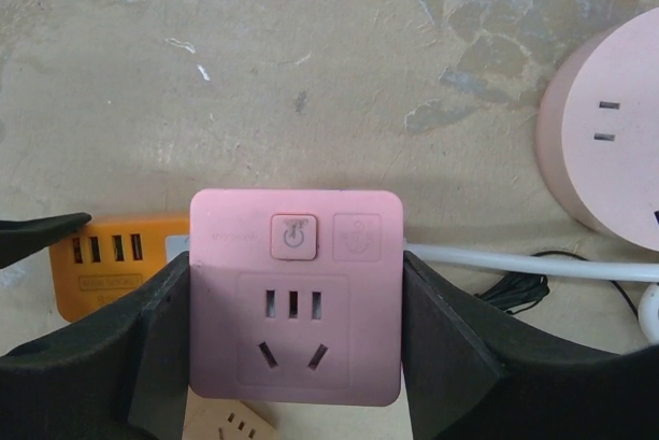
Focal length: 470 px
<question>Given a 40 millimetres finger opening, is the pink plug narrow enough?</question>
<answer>Nope</answer>
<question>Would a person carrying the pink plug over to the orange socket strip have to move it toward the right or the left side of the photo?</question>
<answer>left</answer>
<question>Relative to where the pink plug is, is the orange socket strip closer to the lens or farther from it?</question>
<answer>farther</answer>
